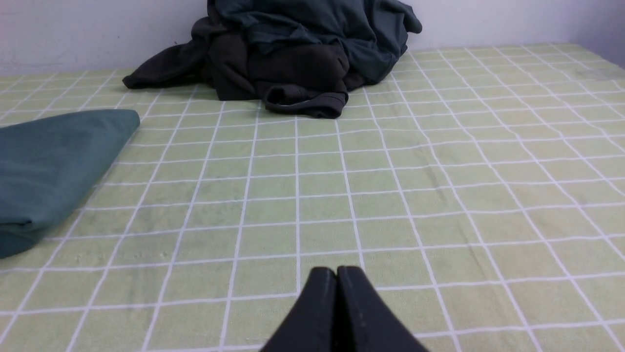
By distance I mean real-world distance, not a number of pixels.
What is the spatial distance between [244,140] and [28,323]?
28.8 centimetres

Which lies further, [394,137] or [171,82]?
[171,82]

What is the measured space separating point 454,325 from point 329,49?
1.268 ft

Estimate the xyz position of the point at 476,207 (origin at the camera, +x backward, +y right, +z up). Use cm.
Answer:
(-40.8, 14.2, -2.2)

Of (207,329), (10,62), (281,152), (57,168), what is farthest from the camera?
(10,62)

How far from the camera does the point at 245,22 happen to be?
614 mm

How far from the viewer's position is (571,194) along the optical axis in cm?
42.3

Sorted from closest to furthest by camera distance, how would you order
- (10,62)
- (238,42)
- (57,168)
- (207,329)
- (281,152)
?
(207,329)
(57,168)
(281,152)
(238,42)
(10,62)

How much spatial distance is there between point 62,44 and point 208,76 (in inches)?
10.51

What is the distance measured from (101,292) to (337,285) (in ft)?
0.937

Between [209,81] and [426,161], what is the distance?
378mm

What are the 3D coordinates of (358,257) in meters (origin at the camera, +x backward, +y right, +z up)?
(-0.355, 0.030, -0.059)

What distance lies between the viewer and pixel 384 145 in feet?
1.665

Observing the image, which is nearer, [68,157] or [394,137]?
[68,157]

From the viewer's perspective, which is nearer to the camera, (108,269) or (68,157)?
(108,269)

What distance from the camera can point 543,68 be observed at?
703 millimetres

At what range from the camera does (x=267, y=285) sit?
331mm

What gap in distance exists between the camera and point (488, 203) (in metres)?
0.414

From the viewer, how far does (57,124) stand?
462 mm

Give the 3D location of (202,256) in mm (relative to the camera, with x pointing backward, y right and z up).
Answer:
(-359, -96, -59)

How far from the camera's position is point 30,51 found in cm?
73.4

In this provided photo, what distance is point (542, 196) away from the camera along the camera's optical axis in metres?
0.421

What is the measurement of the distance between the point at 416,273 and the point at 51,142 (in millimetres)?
370
